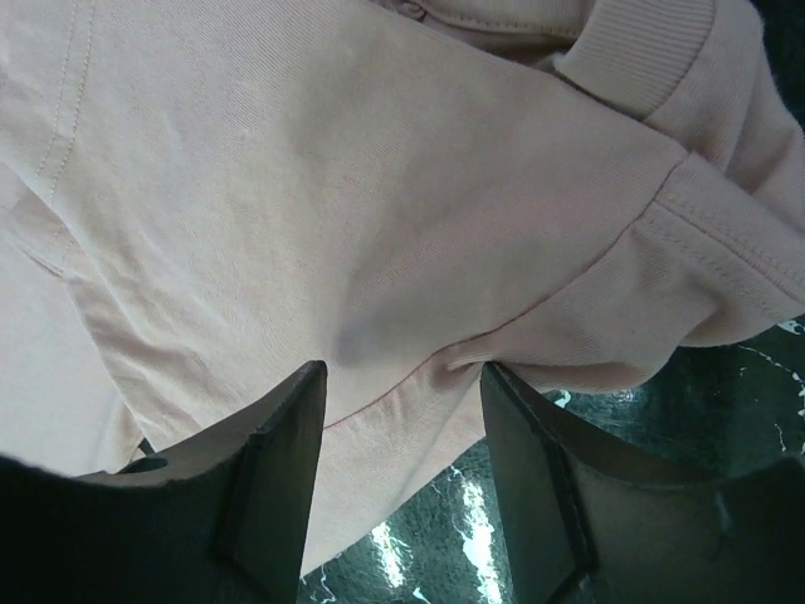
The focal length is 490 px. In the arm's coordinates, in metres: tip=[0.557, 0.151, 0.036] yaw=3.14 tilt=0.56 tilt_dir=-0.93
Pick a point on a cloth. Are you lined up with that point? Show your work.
Cloth: pixel (406, 194)
Where the gripper would land: (409, 361)
Gap right in the image ≈ 0.001 m
Gap up in the image ≈ 0.053 m
Image right, in the arm's axes = (cos(yaw), sin(yaw)) = (cos(3.14), sin(3.14)) = (-1.000, 0.002)
Image up, in the arm's axes = (-sin(yaw), cos(yaw)) = (-0.002, -1.000)
Move = gap right × image right + gap up × image up = 0.001 × (-1.000, 0.002) + 0.053 × (-0.002, -1.000) = (-0.001, -0.053) m
New position = tip + move = (0.557, 0.151) + (-0.001, -0.053) = (0.556, 0.098) m
Distance to move = √((-0.001)² + (-0.053)²) = 0.053 m
Lined up (within 0.02 m)? 0.053 ≥ 0.02, so no
